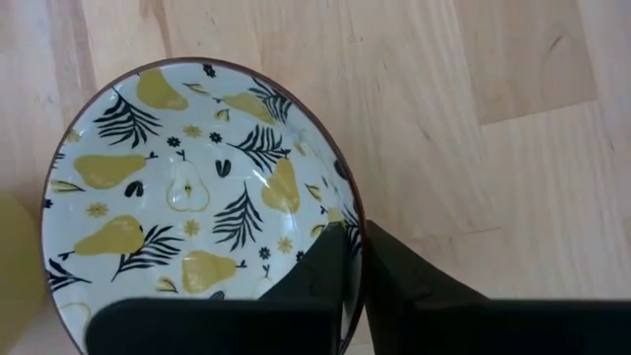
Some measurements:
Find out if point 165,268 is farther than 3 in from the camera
Yes.
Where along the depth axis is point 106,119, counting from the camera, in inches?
About 4.4 in.
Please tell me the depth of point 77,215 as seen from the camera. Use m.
About 0.119 m.
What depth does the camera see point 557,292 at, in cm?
About 13.4 cm.
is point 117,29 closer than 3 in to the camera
No.
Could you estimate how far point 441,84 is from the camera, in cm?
About 13.7 cm.
